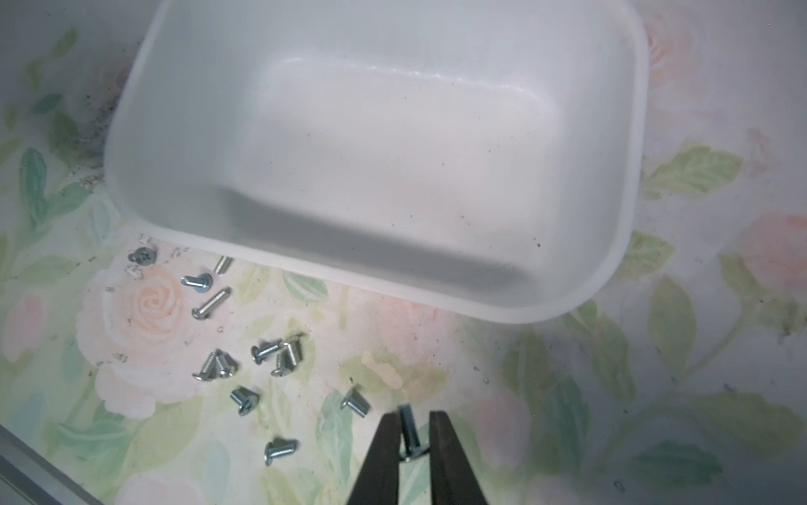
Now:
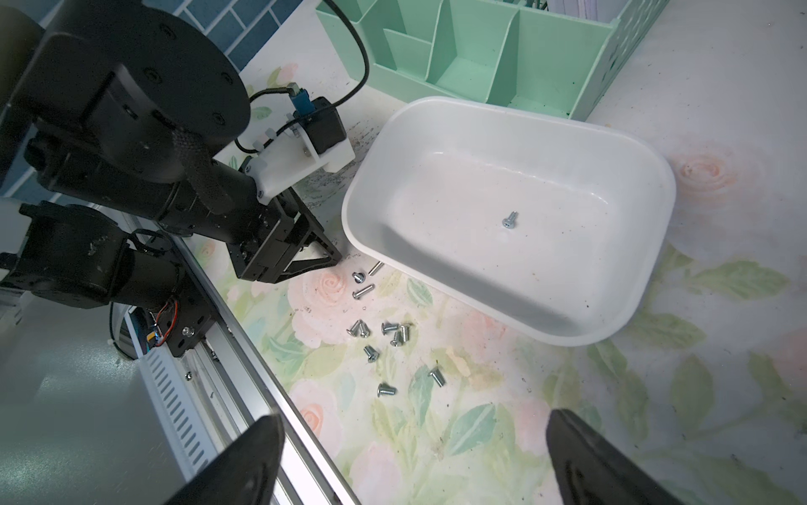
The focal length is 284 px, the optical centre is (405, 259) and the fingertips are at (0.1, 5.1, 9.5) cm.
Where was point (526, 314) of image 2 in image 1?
[461, 279]
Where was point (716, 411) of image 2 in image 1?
[701, 338]
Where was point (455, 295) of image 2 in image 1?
[353, 281]
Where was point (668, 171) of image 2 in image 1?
[632, 19]
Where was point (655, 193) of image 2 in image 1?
[622, 55]
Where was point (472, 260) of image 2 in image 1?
[374, 216]
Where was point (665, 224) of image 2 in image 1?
[642, 98]
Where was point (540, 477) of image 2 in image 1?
[522, 494]
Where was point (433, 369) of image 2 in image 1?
[347, 394]
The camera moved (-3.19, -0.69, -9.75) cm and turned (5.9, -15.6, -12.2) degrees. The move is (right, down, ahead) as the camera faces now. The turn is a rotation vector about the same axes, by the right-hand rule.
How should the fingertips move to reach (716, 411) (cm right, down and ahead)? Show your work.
Match in image 1: (701, 338)
Lens distortion: small
With the camera's turn undone = (701, 338) rotated by (-5.9, 15.6, 12.2) degrees = (919, 523)
Parallax in x = 919 - 716 = 203 px
Pixels from centre = 919 - 405 = 514 px
Depth = (focal length * move right - pixels from centre * move ahead) / parallax = (284 * (-3.19) - 514 * (-9.75)) / 203 = (-905.96 - (-5011.5)) / 203 = 4105.54 / 203 = 20.2 cm
Right of the camera ~ 22.2 cm
Down from the camera ~ 10.1 cm
From the fingertips = (right, down, depth) - fingertips = (22.2, 10.1, 20.2) - (0.1, 5.1, 9.5) = (22.1, 5.0, 10.7) cm
Between the fingers? no
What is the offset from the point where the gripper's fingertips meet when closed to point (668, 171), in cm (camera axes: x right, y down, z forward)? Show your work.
Match in image 1: (632, 19)
Lens distortion: small
With the camera's turn undone = (632, 19) rotated by (-5.9, 15.6, 12.2) degrees = (831, 68)
Parallax in x = 831 - 668 = 163 px
Pixels from centre = 831 - 405 = 426 px
Depth = (focal length * move right - pixels from centre * move ahead) / parallax = (284 * (-3.19) - 426 * (-9.75)) / 163 = (-905.96 - (-4153.5)) / 163 = 3247.54 / 163 = 19.9 cm
Right of the camera ~ 18.5 cm
Down from the camera ~ -5.8 cm
From the fingertips = (right, down, depth) - fingertips = (18.5, -5.8, 19.9) - (0.1, 5.1, 9.5) = (18.4, -10.9, 10.4) cm
Between the fingers? no
